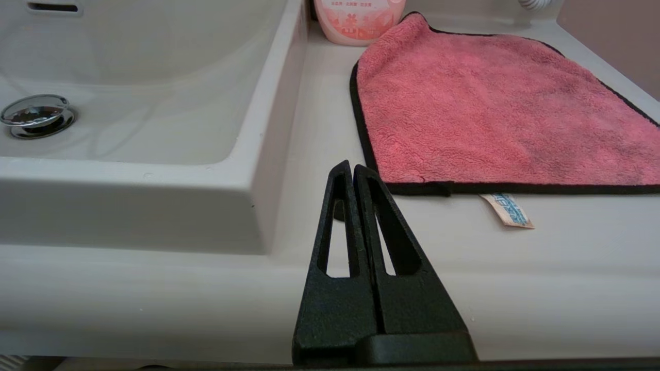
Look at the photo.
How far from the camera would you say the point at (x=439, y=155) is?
25.9 cm

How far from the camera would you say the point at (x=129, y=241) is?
18.5 cm

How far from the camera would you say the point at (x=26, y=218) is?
17.3 cm

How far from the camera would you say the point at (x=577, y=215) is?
22.4 cm

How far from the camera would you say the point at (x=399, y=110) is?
30.5 cm

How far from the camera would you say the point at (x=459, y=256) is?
20.0 cm

